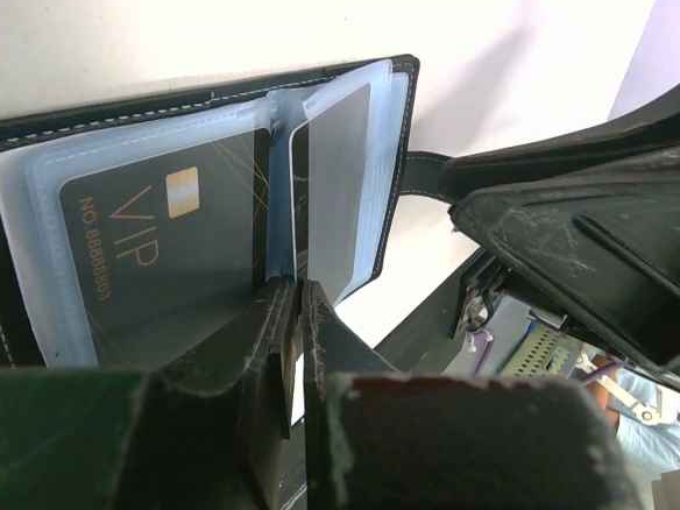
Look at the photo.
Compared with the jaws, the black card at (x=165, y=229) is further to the left in the image.
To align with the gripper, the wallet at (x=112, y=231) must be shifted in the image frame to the right.
